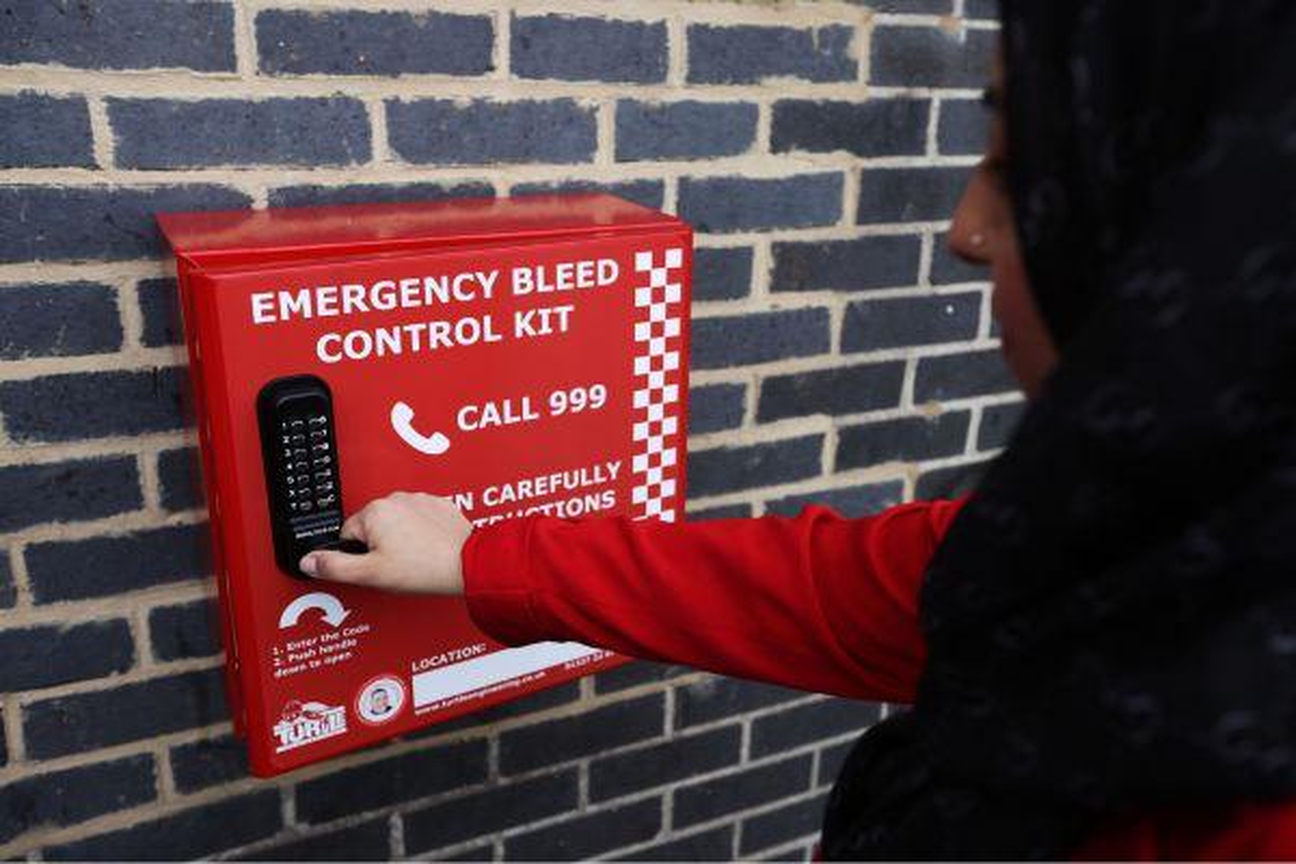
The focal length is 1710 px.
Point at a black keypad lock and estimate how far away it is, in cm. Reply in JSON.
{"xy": [301, 469], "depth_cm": 126.5}
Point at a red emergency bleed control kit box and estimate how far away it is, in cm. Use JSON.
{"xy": [422, 411], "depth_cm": 131.5}
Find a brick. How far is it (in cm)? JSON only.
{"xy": [238, 132], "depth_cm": 135.2}
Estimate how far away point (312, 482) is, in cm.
127.5
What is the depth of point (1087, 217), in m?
0.99
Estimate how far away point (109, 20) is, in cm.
128.5
